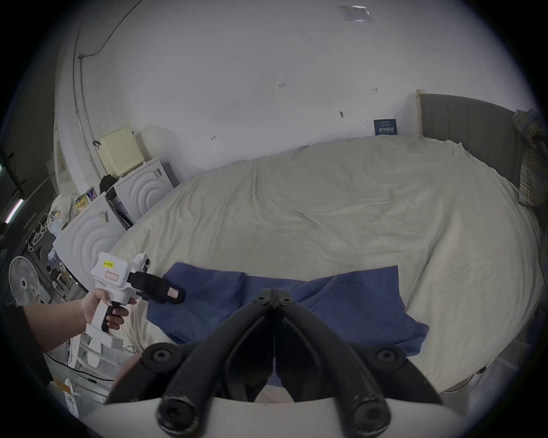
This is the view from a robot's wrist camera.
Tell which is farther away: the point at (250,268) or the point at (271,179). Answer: the point at (271,179)
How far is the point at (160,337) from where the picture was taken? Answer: approx. 227 millimetres
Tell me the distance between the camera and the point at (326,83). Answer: approx. 756 millimetres
